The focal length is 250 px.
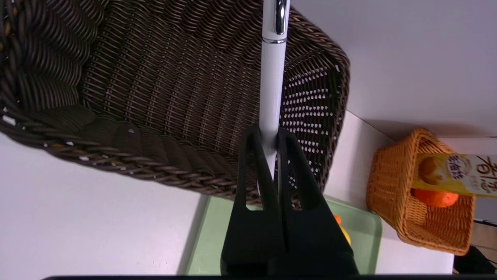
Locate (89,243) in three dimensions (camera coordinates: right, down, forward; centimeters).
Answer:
(-16.0, 10.3, 25.0)

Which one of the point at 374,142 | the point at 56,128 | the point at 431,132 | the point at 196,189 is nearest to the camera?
the point at 56,128

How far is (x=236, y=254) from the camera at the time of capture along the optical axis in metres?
0.065

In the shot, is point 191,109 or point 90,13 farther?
point 191,109

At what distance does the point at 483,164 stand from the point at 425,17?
0.272m

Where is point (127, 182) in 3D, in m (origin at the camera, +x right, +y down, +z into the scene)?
(-0.130, 0.044, 0.270)

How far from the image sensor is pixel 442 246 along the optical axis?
1.563ft

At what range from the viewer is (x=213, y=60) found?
31.2cm

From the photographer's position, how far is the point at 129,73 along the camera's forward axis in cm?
25.9

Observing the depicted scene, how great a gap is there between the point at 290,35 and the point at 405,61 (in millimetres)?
141

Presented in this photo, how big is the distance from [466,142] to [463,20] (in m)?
0.300

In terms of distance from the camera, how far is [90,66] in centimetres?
23.8

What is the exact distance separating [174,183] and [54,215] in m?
0.137

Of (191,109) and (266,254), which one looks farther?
(191,109)

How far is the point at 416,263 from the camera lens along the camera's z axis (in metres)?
0.596

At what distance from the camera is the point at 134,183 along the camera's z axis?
0.899 feet

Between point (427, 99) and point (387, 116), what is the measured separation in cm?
8.9

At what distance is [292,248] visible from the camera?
65 mm

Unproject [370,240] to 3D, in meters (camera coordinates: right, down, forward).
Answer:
(0.243, 0.195, 0.493)

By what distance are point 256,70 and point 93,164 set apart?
237 millimetres

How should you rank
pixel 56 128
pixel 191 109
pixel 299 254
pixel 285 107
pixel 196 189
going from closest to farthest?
pixel 299 254, pixel 56 128, pixel 196 189, pixel 191 109, pixel 285 107

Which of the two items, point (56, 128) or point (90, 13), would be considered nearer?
point (56, 128)

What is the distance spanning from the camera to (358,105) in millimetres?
433
